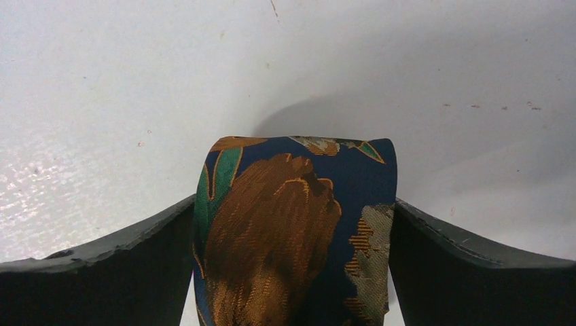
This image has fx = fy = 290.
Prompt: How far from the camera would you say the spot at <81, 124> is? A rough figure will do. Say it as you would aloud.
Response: fourteen centimetres

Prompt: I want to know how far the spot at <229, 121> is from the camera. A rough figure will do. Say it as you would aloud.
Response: fourteen centimetres

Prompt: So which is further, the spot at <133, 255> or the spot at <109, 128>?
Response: the spot at <109, 128>

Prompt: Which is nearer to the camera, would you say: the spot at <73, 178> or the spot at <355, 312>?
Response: the spot at <355, 312>

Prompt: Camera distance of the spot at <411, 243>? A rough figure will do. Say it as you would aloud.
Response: eleven centimetres

